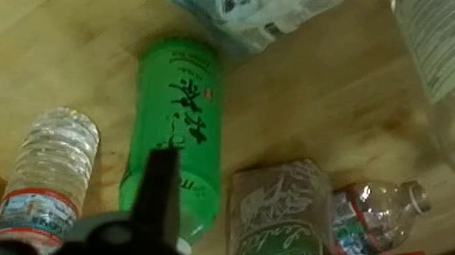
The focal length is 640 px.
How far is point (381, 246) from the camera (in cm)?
60.5
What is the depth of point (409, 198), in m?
0.591
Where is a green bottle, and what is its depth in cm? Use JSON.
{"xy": [178, 63], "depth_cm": 46.9}
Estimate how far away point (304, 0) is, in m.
0.409
